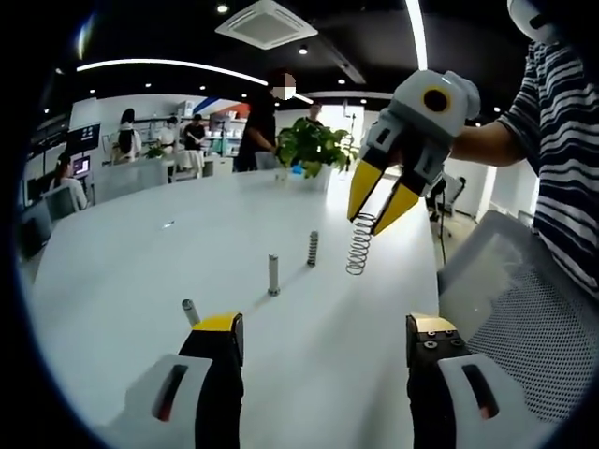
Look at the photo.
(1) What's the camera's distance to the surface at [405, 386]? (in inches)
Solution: 5.2 inches
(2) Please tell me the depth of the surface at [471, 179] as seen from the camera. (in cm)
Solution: 344.2 centimeters
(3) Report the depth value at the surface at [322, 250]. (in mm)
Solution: 379 millimeters
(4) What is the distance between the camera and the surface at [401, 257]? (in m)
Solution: 0.383 meters
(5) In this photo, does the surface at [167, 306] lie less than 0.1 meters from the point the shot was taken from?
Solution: no
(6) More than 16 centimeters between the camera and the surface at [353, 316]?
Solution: yes
